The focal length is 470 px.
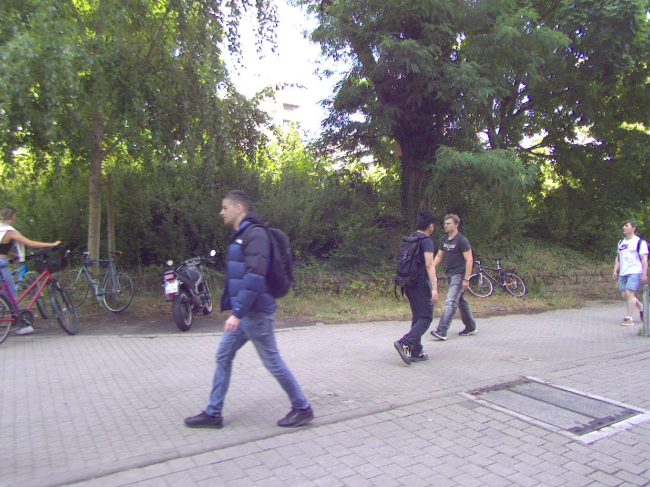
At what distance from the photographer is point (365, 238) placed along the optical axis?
1097 centimetres

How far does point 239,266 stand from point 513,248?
1146 cm

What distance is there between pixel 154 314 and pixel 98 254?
119 inches

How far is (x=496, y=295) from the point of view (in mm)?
11102

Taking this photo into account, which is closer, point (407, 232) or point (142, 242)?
point (407, 232)

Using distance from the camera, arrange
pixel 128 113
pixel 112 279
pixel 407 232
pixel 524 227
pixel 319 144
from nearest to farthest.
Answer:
pixel 407 232
pixel 128 113
pixel 112 279
pixel 319 144
pixel 524 227

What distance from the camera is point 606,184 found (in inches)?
557

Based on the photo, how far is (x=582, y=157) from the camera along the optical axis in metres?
15.2

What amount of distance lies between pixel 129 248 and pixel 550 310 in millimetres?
8951

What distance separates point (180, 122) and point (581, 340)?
686cm

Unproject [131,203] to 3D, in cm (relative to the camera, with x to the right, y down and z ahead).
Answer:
(-418, -82, 983)

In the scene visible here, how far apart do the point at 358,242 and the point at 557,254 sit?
5.56 m

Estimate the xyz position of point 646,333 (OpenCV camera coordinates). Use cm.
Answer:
(510, 137, 789)

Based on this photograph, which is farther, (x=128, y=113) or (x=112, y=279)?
(x=112, y=279)

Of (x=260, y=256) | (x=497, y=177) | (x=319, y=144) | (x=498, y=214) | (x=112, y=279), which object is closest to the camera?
(x=260, y=256)

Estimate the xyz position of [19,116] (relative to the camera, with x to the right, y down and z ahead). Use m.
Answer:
(-3.92, -1.57, 5.74)

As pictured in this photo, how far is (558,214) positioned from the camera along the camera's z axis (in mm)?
13772

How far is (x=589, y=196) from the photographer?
1500 centimetres

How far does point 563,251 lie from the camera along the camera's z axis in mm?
13797

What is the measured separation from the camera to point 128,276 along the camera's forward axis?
9.46 m

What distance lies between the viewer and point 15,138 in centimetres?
679

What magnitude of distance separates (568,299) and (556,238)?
3.10m

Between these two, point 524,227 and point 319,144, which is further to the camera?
point 524,227
